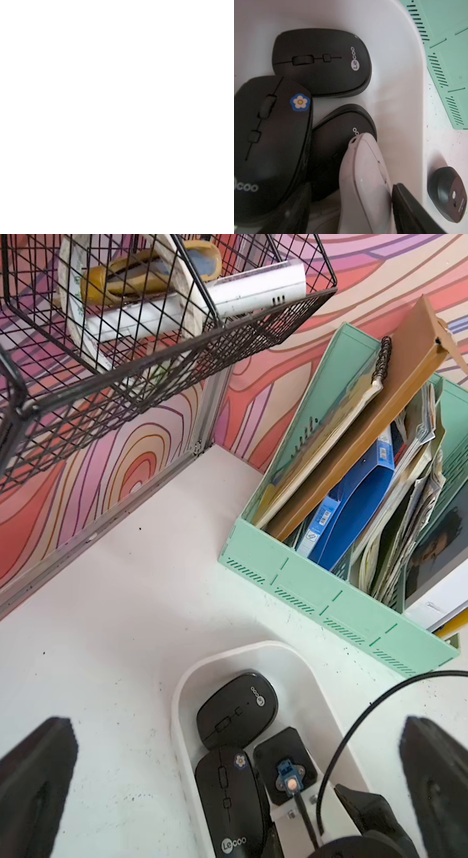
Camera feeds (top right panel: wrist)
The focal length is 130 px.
The white mouse at pixel column 365, row 182 sits 2.3 cm from the gripper's fingertips.
For the TCP to aim directly at the flower sticker at pixel column 300, row 102, the required in-plane correction is 3.8 cm left and 5.6 cm up.
Measured from the camera, the flower sticker at pixel column 300, row 102 is 9.0 cm away.
